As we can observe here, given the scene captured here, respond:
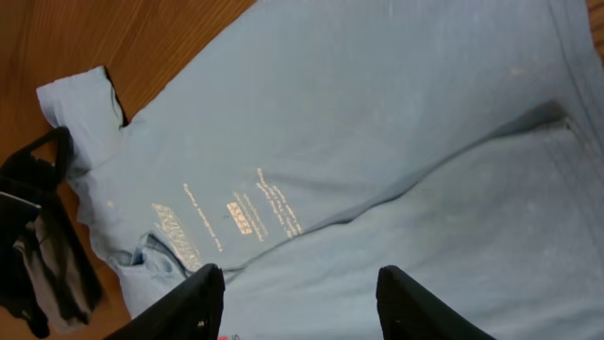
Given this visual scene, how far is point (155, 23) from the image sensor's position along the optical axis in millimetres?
326

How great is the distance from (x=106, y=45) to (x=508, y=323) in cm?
50.8

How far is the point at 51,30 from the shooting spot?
1.391 feet

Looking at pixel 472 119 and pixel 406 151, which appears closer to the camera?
pixel 472 119

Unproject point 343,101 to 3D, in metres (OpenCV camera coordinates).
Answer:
(0.036, -0.055, 0.252)

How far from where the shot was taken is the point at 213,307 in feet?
0.286

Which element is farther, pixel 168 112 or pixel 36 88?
pixel 36 88

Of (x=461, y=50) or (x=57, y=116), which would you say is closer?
(x=461, y=50)

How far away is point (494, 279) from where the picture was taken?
23.5 cm

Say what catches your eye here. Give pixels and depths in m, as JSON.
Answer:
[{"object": "shirt", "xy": [378, 123], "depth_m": 0.242}]

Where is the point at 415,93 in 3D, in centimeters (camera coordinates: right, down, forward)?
(8.5, -5.5, 22.3)

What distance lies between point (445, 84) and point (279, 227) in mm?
207

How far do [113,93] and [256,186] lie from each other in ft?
0.790

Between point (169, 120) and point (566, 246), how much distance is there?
1.266 feet

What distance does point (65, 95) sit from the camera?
459 mm

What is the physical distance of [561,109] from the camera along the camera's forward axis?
0.607ft

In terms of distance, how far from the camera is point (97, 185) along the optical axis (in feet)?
1.636

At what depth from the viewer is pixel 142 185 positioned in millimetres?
433
